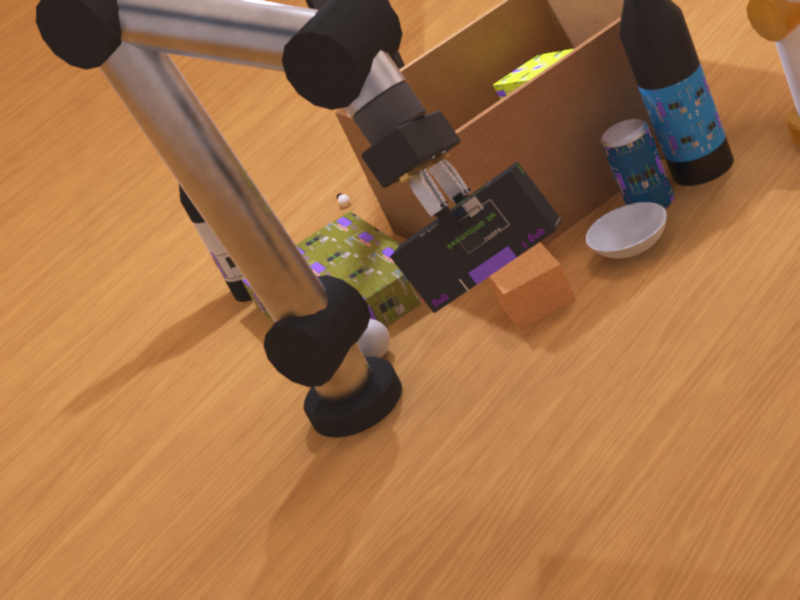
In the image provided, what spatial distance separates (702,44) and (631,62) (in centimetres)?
47.5

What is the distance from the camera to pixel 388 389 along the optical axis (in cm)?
193.8

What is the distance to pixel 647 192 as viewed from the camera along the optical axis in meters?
2.059

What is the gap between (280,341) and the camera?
1891 mm

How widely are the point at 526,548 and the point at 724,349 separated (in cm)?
34.9

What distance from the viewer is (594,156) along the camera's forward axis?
7.018 ft

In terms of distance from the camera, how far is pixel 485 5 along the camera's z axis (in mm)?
3026

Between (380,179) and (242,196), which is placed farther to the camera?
(242,196)

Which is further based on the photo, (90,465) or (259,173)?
(259,173)

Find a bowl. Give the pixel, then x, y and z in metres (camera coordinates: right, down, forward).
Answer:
[627, 230], at (0.307, -0.094, 2.065)

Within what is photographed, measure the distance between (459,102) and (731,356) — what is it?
2.498 feet

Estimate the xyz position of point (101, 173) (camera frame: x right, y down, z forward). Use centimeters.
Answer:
(-61.2, -25.9, 313.8)

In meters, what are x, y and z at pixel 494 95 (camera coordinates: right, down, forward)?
(0.147, -0.318, 2.379)

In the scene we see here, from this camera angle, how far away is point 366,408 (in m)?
1.920

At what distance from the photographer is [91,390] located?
2.344m

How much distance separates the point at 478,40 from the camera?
7.677ft

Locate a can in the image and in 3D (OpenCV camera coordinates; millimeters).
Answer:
[637,163], at (316, -182, 2038)

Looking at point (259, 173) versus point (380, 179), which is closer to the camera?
point (380, 179)

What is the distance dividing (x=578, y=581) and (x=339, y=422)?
1.568 feet
